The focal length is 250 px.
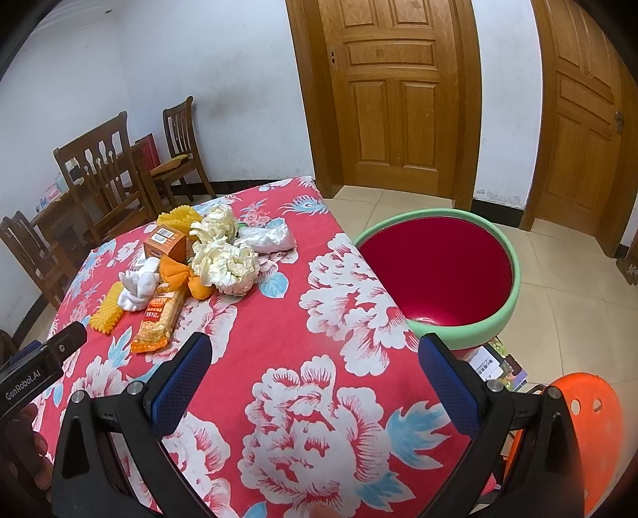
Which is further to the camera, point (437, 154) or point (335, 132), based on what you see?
point (335, 132)

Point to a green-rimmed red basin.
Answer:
(506, 307)

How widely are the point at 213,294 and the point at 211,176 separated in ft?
6.438

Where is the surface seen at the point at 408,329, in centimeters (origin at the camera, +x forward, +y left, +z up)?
(19.3, -7.8, -5.5)

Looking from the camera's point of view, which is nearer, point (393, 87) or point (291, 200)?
point (291, 200)

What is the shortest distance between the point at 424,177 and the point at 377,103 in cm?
55.3

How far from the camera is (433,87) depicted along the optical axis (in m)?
1.000

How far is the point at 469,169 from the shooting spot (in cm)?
105.0

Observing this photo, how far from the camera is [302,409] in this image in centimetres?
15.5

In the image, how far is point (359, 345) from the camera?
0.190m

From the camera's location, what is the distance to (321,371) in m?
0.176

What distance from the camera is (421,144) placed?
1275 millimetres

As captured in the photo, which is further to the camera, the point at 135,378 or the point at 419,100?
the point at 419,100

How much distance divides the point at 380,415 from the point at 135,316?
0.292 metres

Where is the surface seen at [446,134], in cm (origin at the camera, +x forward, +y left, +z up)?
(115.3, -76.8, 77.1)

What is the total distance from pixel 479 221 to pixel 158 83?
8.096ft

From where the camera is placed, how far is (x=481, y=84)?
0.727 meters

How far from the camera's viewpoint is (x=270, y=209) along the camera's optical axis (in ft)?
1.300
